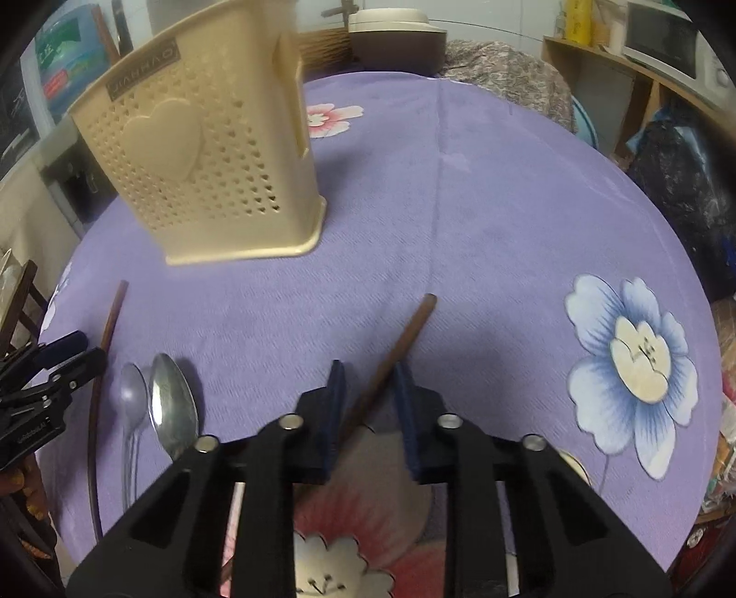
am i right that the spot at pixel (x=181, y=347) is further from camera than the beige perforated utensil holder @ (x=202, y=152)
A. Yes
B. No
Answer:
A
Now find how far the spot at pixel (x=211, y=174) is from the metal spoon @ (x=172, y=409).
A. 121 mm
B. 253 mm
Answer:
A
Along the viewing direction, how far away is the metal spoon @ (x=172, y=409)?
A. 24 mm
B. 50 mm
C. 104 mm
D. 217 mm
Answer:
C
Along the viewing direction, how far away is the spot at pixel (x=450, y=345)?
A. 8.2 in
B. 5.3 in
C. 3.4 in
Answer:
B
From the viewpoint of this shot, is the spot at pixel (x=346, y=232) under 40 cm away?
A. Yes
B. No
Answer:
A
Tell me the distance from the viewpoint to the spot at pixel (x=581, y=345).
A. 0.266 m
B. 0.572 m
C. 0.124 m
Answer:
C
